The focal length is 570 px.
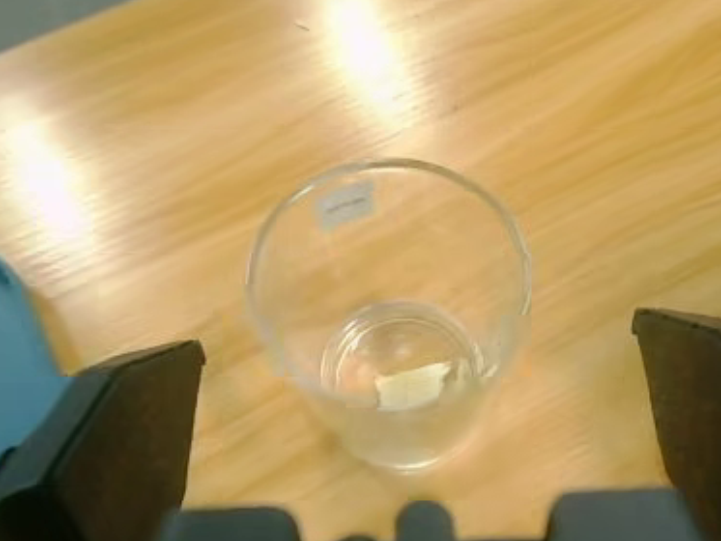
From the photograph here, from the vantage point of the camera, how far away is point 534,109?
27.4cm

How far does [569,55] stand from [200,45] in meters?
0.18

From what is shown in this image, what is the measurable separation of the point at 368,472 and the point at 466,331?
0.07m

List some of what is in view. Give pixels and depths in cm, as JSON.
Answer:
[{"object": "coffee", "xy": [404, 385], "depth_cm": 21.3}]

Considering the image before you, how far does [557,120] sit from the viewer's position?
270 millimetres

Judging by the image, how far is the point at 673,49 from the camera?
0.931 feet

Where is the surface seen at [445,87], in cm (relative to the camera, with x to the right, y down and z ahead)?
(4.0, -8.3, 28.6)

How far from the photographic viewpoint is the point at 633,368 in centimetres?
20.7

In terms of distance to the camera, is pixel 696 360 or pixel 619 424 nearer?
pixel 696 360

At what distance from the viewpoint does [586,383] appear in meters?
0.21

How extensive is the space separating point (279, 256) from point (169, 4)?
219 mm

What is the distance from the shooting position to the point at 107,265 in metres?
0.26

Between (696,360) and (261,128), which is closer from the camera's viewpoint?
(696,360)

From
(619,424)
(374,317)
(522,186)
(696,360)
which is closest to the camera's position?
(696,360)

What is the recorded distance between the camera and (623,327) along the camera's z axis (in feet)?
0.71

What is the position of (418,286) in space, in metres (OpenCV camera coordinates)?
(0.023, 0.007, 0.234)

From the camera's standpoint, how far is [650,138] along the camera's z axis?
0.26 metres

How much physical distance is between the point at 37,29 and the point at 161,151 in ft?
4.90
